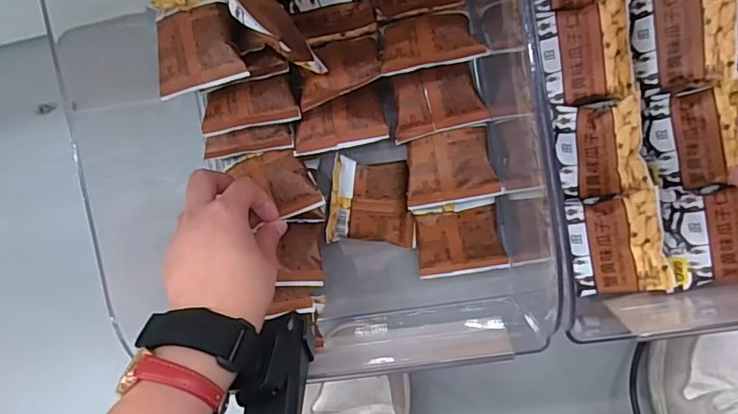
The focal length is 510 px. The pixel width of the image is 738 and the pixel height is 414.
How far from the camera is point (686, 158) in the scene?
0.336 metres

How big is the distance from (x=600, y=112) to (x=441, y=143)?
10.8 centimetres

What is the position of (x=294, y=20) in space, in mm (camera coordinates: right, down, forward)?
(-52, -131, 358)

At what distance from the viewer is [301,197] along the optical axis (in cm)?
38.1

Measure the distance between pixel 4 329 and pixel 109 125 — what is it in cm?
28.0

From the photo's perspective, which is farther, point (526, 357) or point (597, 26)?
point (526, 357)

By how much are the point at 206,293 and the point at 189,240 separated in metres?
0.038

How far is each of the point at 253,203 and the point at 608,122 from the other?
240 millimetres

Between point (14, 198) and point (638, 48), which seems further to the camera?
point (14, 198)

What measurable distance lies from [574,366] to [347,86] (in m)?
0.281

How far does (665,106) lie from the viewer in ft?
1.107

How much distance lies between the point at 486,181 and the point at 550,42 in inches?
4.01

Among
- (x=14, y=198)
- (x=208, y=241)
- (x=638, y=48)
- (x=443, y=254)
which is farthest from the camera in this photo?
(x=14, y=198)

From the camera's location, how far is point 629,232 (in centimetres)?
33.5

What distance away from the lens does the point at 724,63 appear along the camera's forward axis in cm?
32.2

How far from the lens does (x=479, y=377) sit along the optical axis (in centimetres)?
41.9

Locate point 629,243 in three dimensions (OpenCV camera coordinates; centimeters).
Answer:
(17.1, 2.4, 33.7)

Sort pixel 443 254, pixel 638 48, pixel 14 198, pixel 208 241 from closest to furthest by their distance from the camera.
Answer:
pixel 208 241
pixel 638 48
pixel 443 254
pixel 14 198

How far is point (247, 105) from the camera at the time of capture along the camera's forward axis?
1.226 ft

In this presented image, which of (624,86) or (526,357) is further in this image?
(526,357)

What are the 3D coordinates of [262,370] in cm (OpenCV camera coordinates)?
(-5.9, 9.1, 28.5)

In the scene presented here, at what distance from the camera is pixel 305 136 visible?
0.382 metres

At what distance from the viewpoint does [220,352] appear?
0.891 feet
